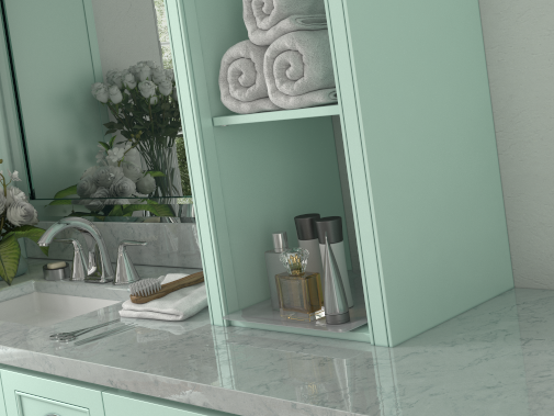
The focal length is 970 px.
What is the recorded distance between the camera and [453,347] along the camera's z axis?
1773 mm

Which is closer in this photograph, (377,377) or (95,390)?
(377,377)

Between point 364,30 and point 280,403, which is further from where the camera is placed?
point 364,30

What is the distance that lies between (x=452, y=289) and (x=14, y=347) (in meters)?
0.99

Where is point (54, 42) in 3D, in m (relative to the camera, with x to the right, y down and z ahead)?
(-0.73, -0.54, 3.13)

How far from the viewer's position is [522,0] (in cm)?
198

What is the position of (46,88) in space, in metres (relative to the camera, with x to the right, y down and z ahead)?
(-0.77, -0.40, 3.21)

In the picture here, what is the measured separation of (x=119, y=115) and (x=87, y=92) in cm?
17

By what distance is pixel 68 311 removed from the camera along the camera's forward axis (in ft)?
9.63

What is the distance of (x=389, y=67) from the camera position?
5.98ft

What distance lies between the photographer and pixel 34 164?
3.35 metres

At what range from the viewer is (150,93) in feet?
9.32

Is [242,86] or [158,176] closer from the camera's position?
[242,86]

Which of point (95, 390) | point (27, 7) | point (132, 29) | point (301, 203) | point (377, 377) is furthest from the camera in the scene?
point (27, 7)

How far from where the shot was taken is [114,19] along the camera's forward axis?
289 centimetres

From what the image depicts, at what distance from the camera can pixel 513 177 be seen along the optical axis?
208 centimetres

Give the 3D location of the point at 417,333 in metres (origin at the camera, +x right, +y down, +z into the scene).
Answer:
(0.27, 0.24, 1.88)

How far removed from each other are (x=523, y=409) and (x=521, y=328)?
407 mm

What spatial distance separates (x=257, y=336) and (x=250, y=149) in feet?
1.40

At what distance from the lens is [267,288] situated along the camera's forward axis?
222 cm

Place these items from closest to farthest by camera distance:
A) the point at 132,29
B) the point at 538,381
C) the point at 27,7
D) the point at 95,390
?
the point at 538,381 < the point at 95,390 < the point at 132,29 < the point at 27,7

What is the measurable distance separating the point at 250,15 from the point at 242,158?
0.34 m

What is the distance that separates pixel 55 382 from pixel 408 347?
0.79 metres
